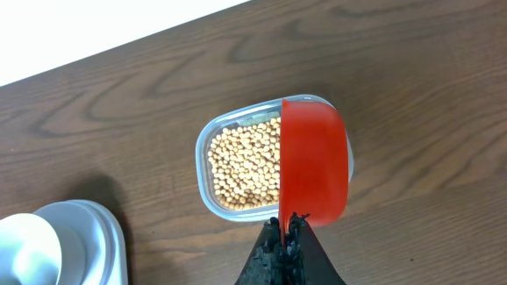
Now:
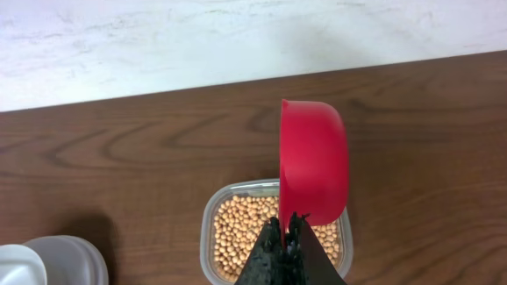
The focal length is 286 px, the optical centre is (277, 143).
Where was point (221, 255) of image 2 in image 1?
[222, 188]
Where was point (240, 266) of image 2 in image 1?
[243, 195]
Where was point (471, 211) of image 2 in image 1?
[474, 102]
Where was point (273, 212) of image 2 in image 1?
[266, 137]
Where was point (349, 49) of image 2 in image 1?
out of view
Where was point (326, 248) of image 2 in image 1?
hidden
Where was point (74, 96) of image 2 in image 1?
[39, 63]
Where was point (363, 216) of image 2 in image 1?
[362, 127]
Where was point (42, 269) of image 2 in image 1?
[52, 231]
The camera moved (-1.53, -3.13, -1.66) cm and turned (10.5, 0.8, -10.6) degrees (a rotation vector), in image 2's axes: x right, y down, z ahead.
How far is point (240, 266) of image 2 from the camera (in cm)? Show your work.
Same point in image 1: (243, 195)
Lens distortion: small
With the camera's turn undone = (243, 195) rotated by (-10.5, -0.8, 10.6) degrees = (223, 243)
Disparity in y = 243 - 266 = -23 px
Pixels from centre = 243 - 143 = 100 px
Depth = (focal length * move down - pixels from centre * move ahead) / disparity = (286 * (-3.13) - 100 * (-1.66)) / (-23) = (-895.18 - (-166)) / (-23) = -729.18 / (-23) = 31.7 cm
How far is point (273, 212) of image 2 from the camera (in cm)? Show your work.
Same point in image 1: (266, 137)
Lens distortion: small
With the camera's turn undone = (266, 137) rotated by (-10.5, -0.8, 10.6) degrees = (258, 187)
Disparity in y = 187 - 212 = -25 px
Pixels from centre = 187 - 143 = 44 px
Depth = (focal length * move down - pixels from centre * move ahead) / disparity = (286 * (-3.13) - 44 * (-1.66)) / (-25) = (-895.18 - (-73.04)) / (-25) = -822.14 / (-25) = 32.9 cm
